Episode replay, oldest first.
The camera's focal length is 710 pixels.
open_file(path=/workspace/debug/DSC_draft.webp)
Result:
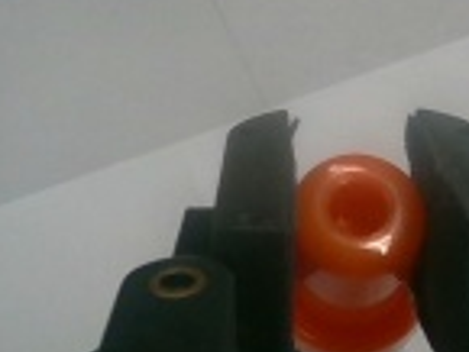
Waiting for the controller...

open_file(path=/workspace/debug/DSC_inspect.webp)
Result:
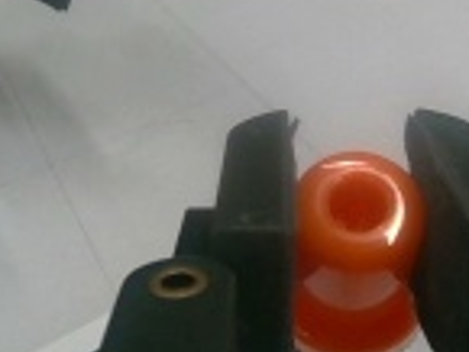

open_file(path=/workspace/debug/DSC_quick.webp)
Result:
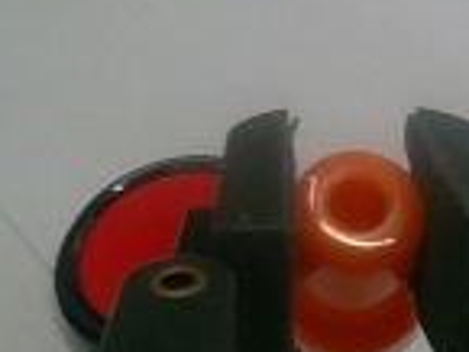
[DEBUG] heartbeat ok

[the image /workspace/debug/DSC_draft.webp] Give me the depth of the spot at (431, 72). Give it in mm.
163mm

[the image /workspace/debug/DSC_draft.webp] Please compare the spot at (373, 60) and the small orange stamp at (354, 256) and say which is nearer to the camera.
the small orange stamp at (354, 256)

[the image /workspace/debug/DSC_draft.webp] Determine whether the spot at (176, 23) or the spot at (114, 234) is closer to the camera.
the spot at (114, 234)

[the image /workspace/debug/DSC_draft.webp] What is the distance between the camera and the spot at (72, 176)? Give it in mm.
161mm

